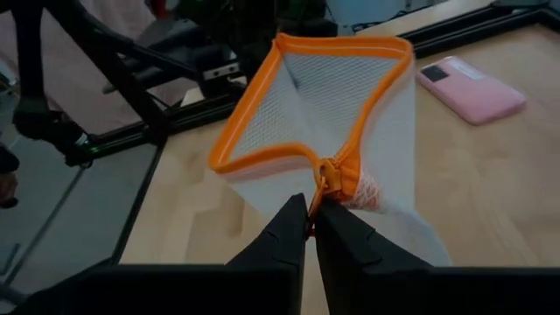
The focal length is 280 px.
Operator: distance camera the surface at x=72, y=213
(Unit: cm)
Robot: 205.7 cm
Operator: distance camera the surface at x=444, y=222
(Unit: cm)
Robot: 30.6 cm
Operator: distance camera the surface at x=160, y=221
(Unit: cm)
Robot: 45.7 cm
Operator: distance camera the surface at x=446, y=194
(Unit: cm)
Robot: 32.7 cm
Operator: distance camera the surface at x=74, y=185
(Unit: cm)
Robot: 229.9 cm
